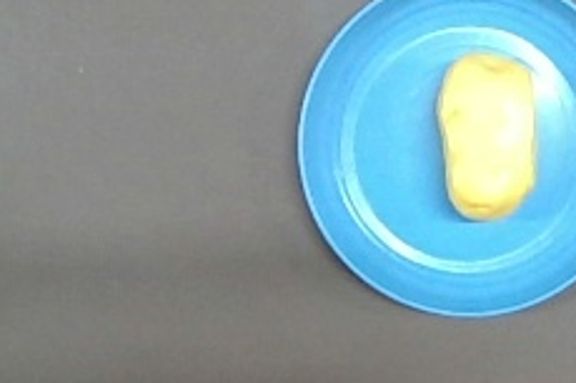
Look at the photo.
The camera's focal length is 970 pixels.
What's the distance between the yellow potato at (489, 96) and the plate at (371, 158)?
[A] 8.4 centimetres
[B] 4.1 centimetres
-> [A]
